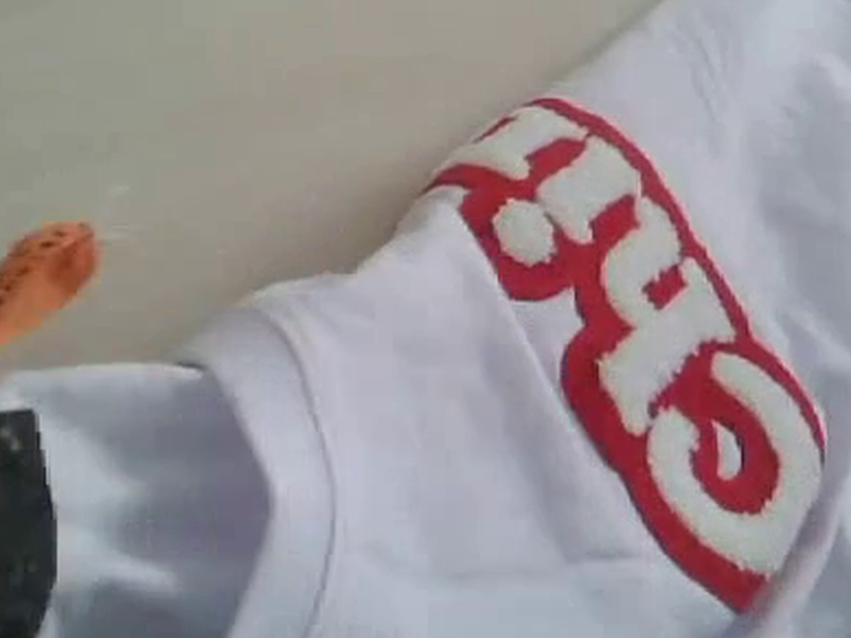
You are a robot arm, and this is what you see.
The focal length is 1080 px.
On which side should I place a label so it sits over the logo, left or right? Answer: right
If you stood behind the camera looking the way it points, which hand would be on the side of the logo: left or right? Answer: right
